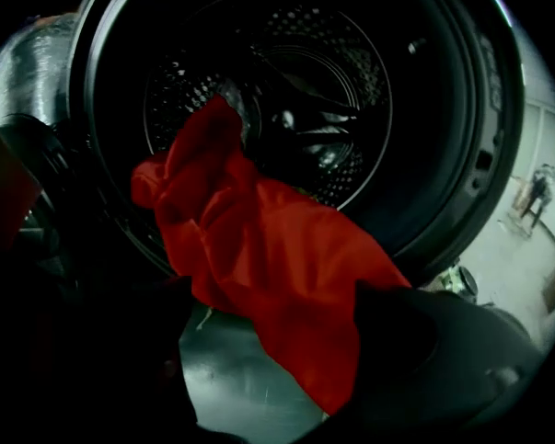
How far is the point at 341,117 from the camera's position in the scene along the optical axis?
1.098 ft

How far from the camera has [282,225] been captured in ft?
0.452

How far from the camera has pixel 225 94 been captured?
32.7cm

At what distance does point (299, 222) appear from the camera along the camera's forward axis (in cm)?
13.4

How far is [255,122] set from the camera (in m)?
0.391

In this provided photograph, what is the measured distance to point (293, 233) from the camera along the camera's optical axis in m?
0.133

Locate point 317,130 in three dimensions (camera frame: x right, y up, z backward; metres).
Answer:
(0.128, 0.289, -0.380)

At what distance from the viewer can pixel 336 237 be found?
11.7 cm

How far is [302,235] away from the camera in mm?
130

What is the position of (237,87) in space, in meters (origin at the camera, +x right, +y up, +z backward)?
(-0.124, 0.420, -0.315)

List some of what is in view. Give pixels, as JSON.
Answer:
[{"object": "cloth", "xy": [272, 266]}]
